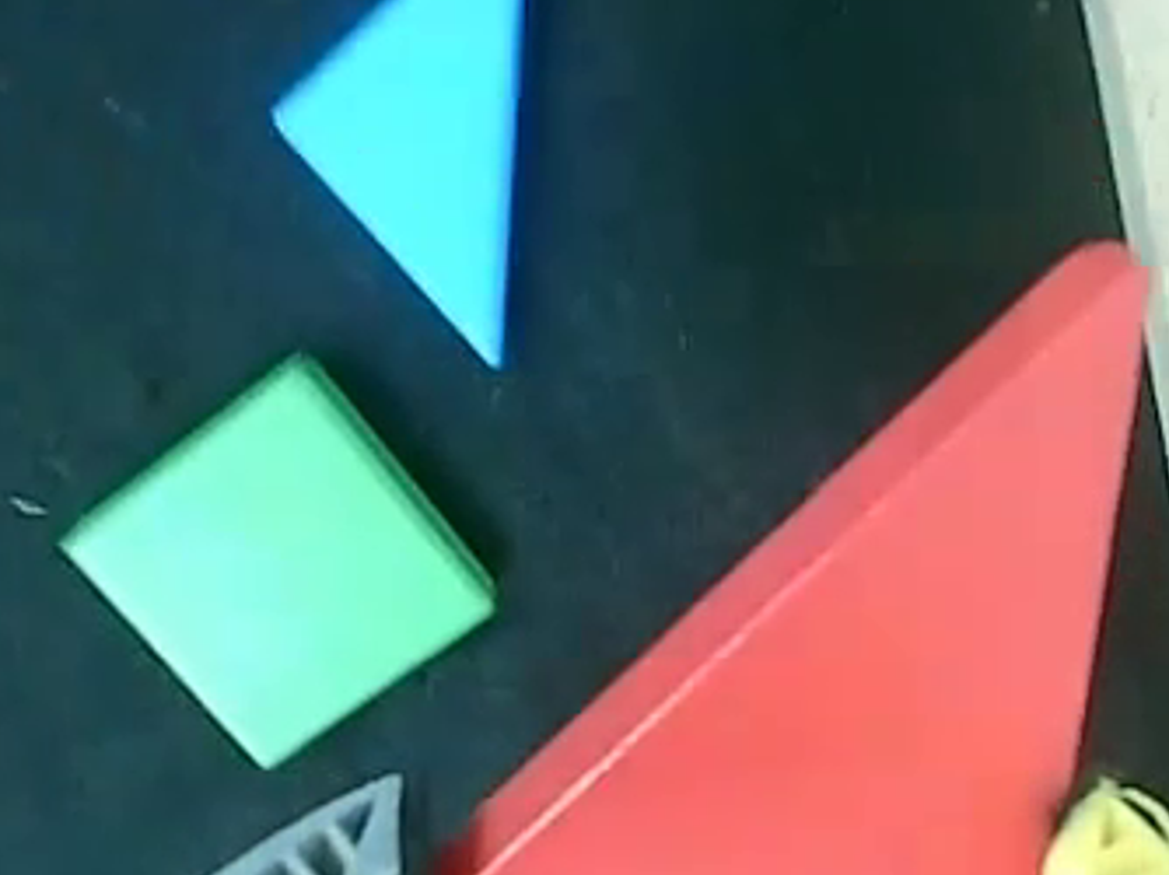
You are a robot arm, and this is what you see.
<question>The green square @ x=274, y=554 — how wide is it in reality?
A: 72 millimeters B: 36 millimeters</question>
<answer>B: 36 millimeters</answer>
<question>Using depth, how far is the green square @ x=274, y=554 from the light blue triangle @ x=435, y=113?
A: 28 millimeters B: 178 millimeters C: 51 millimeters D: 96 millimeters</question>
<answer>C: 51 millimeters</answer>
